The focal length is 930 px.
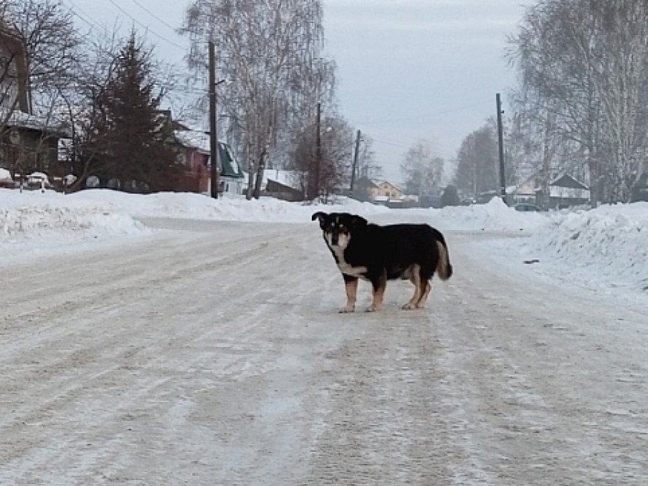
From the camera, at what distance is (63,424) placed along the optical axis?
188 inches

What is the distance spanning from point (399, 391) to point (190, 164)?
5988 centimetres

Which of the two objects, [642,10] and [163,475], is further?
[642,10]

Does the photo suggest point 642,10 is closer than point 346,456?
No

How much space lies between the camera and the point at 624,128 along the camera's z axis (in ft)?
132

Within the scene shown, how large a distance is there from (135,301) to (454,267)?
7176 millimetres

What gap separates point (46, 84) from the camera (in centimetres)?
3979

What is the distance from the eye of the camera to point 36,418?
4.88 metres

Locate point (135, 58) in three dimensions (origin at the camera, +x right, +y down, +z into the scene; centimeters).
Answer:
(-995, -972, 4914)

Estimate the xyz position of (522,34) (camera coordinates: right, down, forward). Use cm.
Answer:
(976, -1021, 4606)

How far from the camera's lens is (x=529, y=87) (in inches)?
1857

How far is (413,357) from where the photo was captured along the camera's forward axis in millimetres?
6978

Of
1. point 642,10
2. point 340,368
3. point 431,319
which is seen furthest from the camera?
point 642,10

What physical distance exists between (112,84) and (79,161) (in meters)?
4.47

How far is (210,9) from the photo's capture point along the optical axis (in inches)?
2176

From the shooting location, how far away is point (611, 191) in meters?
43.0

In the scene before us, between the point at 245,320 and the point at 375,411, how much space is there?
3.56m

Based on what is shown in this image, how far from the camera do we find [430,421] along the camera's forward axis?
507 cm

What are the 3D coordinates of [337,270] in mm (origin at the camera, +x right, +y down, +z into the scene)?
(211, 419, 14140)

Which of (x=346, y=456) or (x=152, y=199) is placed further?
(x=152, y=199)

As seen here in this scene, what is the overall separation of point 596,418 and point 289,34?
171ft

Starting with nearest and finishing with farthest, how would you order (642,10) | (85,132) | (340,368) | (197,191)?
(340,368)
(642,10)
(85,132)
(197,191)

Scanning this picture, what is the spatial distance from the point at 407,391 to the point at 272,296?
197 inches
